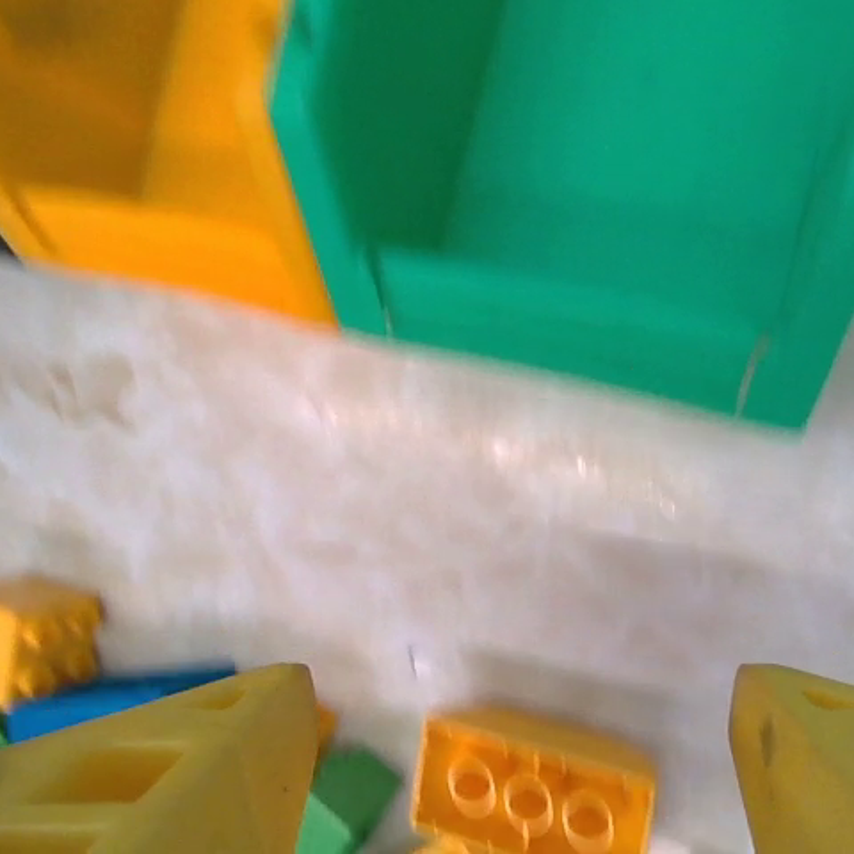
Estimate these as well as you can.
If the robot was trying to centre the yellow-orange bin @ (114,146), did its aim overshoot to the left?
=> no
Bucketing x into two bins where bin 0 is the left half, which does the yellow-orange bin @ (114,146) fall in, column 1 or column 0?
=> column 0
